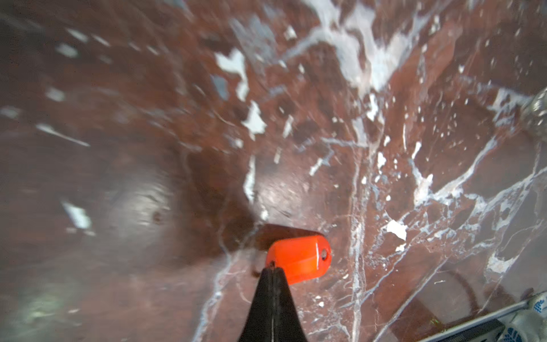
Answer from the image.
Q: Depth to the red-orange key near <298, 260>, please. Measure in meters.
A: Roughly 0.111 m.
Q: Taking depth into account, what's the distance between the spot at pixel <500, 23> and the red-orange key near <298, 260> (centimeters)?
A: Roughly 17.7 cm.
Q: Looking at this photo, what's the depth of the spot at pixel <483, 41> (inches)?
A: Roughly 4.5 in.
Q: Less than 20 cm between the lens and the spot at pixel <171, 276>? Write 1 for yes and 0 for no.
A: 1
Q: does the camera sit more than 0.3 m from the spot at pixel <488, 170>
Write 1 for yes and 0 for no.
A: 0
